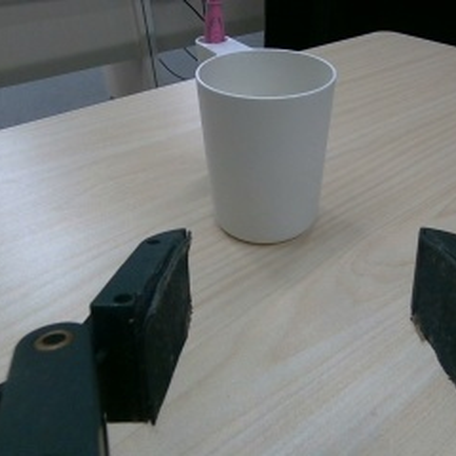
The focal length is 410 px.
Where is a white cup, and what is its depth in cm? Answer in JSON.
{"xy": [265, 141], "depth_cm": 20.5}
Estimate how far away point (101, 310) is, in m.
0.069
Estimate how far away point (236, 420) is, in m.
0.172
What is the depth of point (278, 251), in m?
0.253
